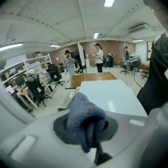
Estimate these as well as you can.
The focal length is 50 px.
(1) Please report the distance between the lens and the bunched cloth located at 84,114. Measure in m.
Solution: 0.063 meters
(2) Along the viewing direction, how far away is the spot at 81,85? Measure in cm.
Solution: 33.3 centimeters
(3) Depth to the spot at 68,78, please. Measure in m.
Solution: 3.093 meters
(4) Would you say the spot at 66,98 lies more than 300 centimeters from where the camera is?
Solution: no
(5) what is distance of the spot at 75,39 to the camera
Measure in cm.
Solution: 342.8 centimeters
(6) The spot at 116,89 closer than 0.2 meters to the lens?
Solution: no
